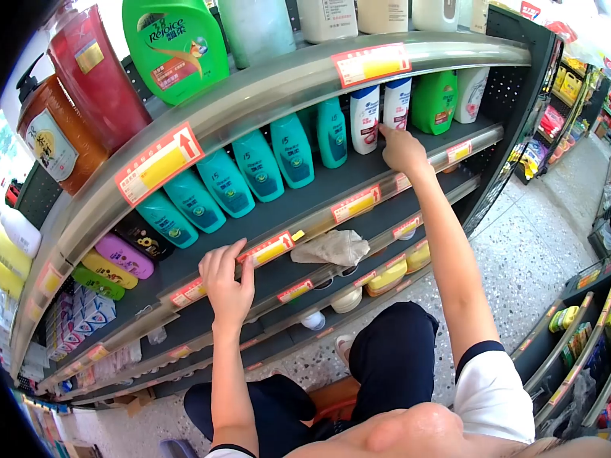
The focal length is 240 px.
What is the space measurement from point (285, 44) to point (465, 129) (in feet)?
1.621

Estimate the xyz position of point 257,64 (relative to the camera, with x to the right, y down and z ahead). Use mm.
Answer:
(-65, -202, 233)

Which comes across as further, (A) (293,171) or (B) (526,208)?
(B) (526,208)

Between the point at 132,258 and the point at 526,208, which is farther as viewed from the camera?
the point at 526,208

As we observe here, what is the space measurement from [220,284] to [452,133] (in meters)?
0.571

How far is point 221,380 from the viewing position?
0.312m

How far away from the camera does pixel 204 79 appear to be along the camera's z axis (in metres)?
0.214

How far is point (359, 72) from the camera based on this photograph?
0.195 m

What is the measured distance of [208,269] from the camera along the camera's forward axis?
32.3cm

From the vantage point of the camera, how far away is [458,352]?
0.765 ft

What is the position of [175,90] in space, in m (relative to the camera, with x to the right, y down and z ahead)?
(-0.156, -0.158, 0.207)

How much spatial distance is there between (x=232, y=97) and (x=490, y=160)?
752 millimetres

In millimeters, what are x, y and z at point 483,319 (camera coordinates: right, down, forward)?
(229, 120, 223)

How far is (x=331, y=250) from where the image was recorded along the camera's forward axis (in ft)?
1.827

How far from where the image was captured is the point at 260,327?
820mm

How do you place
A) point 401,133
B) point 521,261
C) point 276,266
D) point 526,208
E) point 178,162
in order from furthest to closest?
point 526,208 → point 521,261 → point 276,266 → point 401,133 → point 178,162

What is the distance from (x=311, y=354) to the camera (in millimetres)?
1168

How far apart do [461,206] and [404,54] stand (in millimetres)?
715

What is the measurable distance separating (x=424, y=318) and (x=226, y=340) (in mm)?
364

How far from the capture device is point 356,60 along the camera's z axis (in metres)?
0.188

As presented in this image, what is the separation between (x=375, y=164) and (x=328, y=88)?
0.285 meters

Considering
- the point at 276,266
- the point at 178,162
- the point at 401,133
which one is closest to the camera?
the point at 178,162
